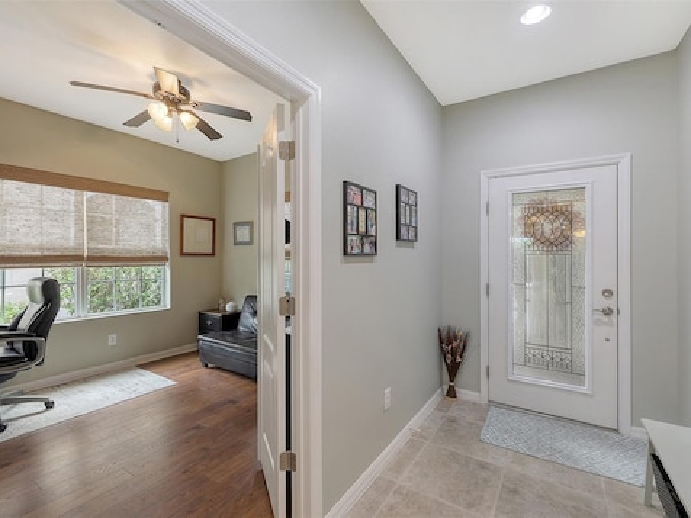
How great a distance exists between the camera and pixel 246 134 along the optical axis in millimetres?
3937

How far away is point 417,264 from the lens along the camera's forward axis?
2568 millimetres

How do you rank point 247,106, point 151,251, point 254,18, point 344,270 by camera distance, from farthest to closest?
point 151,251
point 247,106
point 344,270
point 254,18

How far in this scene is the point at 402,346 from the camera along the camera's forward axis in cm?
233

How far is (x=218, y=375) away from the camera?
3772 millimetres

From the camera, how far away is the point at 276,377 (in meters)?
1.59

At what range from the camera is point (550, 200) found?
8.60 ft

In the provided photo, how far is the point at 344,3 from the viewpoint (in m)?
1.73

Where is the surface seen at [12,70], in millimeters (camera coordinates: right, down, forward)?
(-2589, -1472, 2606)

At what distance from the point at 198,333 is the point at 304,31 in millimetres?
4393

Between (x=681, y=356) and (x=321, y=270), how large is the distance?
2.56m

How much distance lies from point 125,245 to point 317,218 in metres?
3.63

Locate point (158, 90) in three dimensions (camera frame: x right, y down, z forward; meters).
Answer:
(-1.41, -1.28, 2.51)

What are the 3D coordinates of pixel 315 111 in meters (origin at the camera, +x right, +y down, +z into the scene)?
(-0.13, -0.68, 1.49)

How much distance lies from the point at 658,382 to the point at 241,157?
5.14 metres

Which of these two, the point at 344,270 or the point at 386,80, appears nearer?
the point at 344,270

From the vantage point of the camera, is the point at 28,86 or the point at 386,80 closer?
the point at 386,80

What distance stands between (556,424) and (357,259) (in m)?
2.18

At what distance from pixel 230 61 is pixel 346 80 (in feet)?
2.33

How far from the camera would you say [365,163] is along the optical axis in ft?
6.18

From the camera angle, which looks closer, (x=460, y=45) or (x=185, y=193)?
(x=460, y=45)

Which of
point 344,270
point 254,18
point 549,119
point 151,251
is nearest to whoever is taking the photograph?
point 254,18

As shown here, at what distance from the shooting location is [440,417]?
2671 millimetres
